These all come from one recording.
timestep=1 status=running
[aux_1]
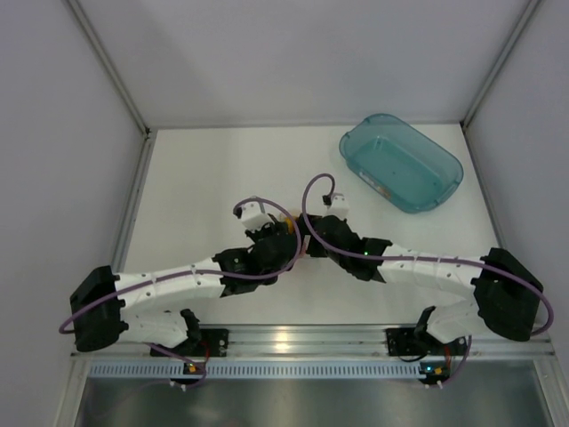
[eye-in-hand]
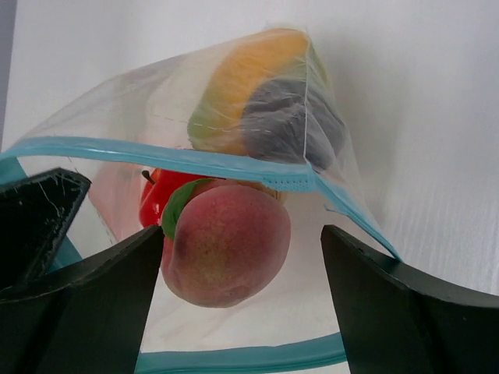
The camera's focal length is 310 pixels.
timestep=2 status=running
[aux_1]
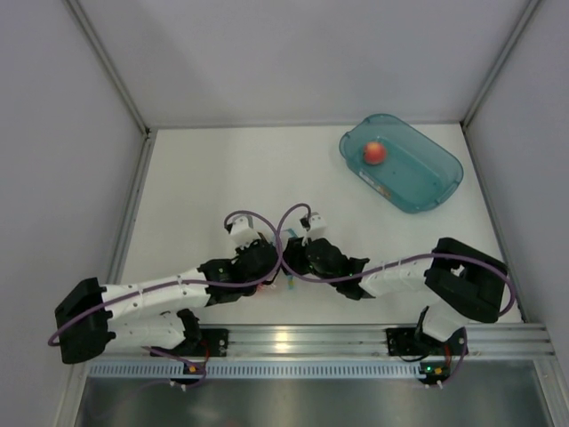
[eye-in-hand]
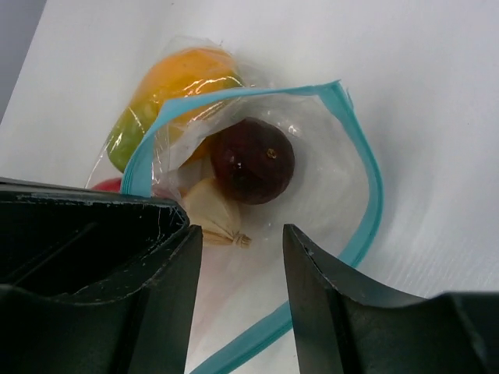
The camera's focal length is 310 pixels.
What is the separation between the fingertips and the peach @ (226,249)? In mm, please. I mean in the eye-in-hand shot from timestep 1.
20
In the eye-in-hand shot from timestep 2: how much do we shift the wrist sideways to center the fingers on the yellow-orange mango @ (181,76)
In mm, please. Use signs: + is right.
-38
